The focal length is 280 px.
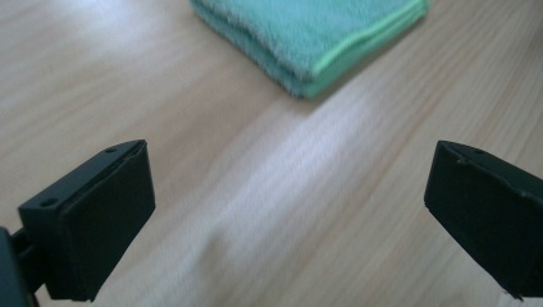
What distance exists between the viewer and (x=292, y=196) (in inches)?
5.63

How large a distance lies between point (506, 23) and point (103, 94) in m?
0.283

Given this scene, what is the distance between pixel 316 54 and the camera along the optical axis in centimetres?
16.4

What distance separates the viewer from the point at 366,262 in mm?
128

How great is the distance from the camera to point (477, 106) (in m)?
0.166

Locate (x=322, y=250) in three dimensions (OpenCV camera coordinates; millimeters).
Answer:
(24, 45, 131)

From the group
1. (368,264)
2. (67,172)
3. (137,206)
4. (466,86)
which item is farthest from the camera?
(466,86)

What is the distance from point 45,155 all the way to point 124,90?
0.058 metres

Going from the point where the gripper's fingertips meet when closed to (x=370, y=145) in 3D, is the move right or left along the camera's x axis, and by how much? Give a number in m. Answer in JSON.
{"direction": "right", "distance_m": 0.051}

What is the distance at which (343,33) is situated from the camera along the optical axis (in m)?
0.175

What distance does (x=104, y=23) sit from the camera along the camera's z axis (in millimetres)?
207

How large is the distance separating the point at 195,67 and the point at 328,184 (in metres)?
0.117

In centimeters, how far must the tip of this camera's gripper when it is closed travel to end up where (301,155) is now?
4.8

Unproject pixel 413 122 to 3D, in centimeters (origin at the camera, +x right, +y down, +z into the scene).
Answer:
(8.3, -1.9, 16.2)

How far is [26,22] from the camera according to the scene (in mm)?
210

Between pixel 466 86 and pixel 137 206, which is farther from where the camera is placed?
pixel 466 86

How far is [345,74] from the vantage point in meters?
0.180

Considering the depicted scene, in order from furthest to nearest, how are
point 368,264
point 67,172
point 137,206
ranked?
point 67,172
point 368,264
point 137,206

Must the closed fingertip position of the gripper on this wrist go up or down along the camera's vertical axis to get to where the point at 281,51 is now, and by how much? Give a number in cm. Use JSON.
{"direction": "up", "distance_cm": 5.6}

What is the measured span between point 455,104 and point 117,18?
24.4 centimetres

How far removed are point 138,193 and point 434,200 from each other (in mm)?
84

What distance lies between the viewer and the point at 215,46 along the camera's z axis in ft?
0.635

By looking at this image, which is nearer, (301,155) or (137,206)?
(137,206)

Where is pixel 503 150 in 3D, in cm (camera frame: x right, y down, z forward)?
(12.9, -0.2, 15.3)

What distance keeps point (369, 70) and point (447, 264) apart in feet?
0.391

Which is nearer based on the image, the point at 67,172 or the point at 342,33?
the point at 67,172

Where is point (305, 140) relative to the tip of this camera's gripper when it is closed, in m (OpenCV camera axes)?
(0.014, -0.003, 0.050)
